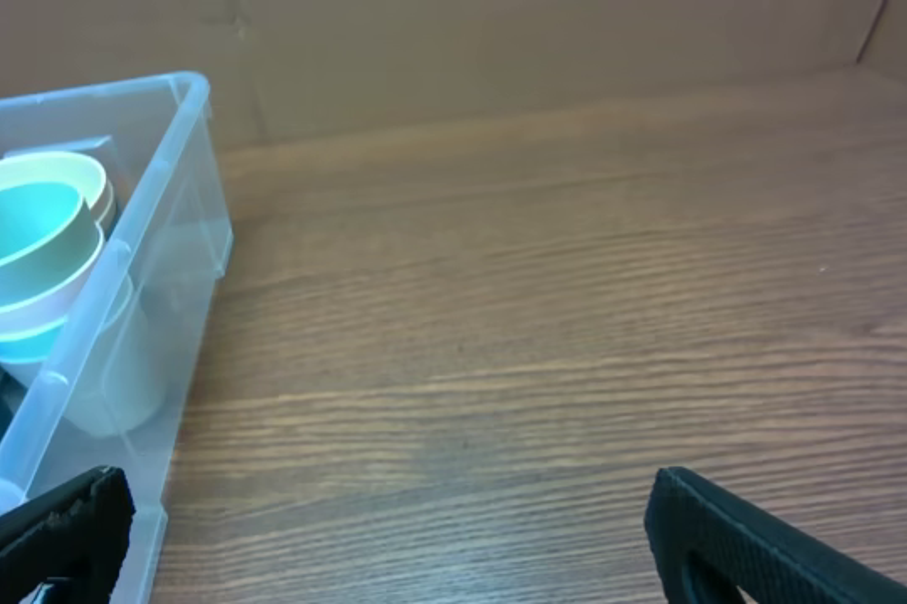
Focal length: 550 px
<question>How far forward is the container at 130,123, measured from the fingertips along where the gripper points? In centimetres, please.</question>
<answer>38.2 centimetres.</answer>
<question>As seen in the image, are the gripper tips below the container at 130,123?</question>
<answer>Yes.</answer>
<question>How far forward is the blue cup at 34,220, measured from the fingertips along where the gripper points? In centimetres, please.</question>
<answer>22.9 centimetres.</answer>
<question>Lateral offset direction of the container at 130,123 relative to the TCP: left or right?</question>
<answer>Left.</answer>
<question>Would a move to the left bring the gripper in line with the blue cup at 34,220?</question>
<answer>Yes.</answer>
